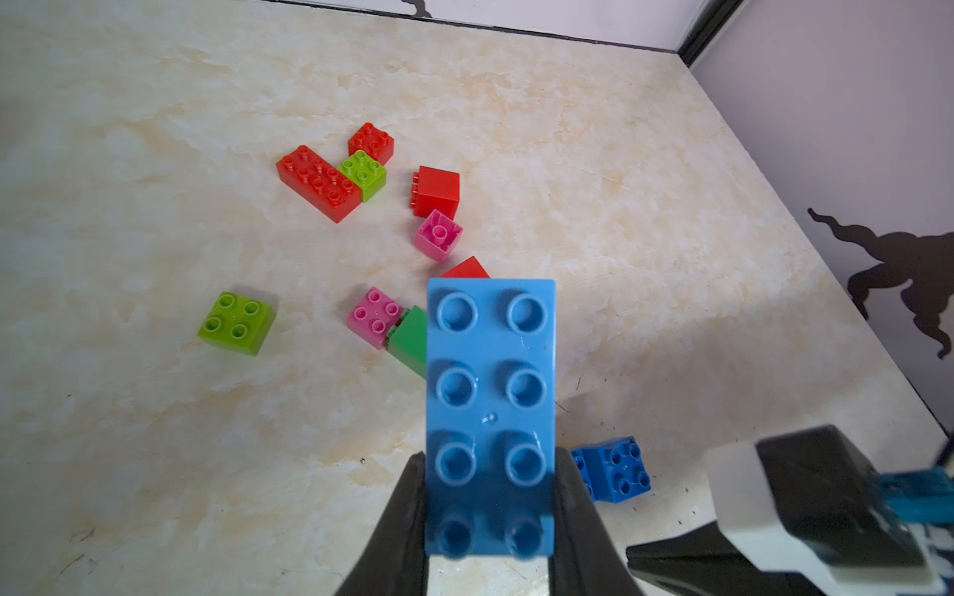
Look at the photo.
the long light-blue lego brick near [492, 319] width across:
0.031 m
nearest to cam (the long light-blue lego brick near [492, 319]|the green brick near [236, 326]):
the long light-blue lego brick
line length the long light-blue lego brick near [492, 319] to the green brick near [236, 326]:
0.215 m
